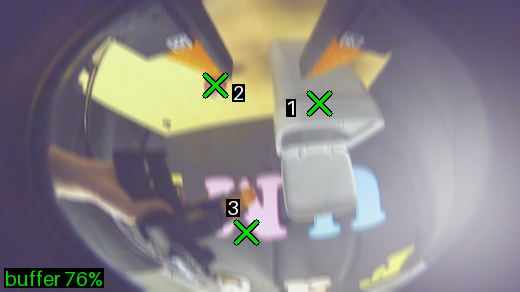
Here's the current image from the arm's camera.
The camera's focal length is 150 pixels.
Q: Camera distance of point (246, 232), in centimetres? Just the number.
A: 51.4
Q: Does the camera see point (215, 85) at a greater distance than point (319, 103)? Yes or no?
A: yes
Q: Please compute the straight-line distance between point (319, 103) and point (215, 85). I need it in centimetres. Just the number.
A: 27.0
